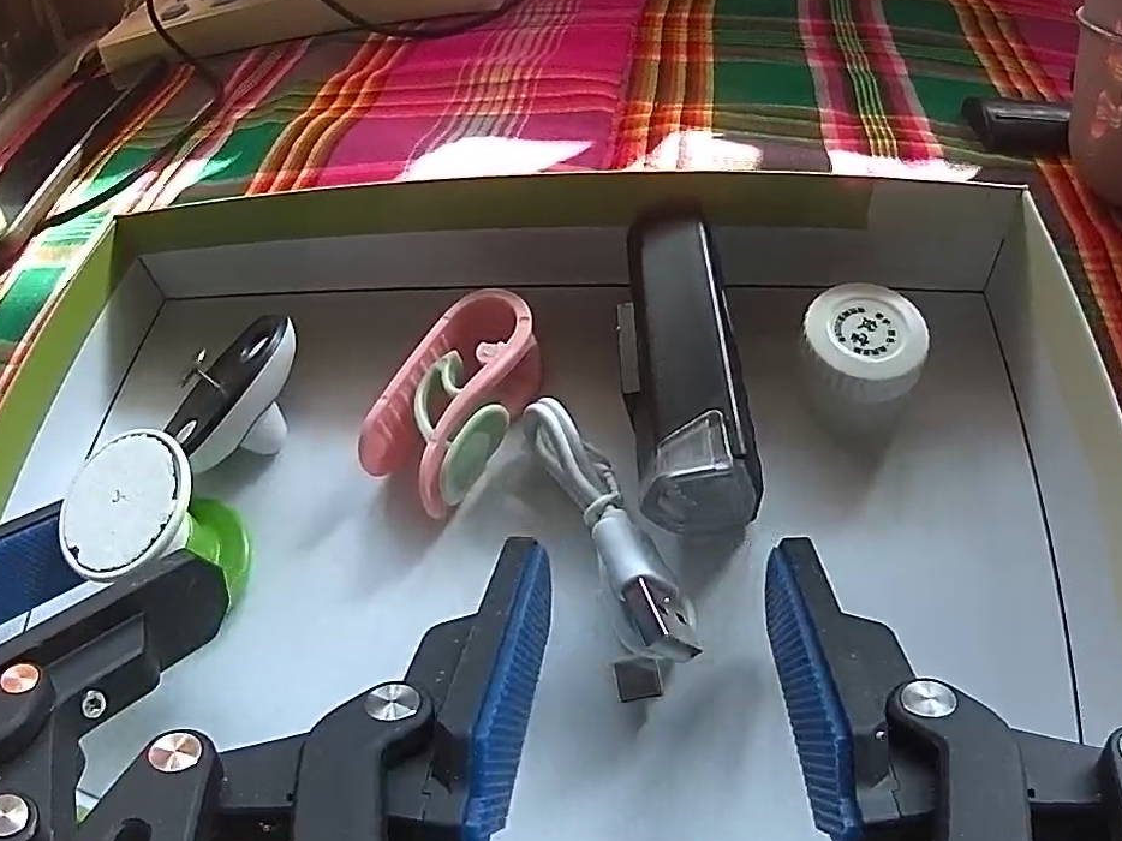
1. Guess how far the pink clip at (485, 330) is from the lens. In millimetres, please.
157 millimetres
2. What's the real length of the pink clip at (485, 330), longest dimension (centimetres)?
4 centimetres
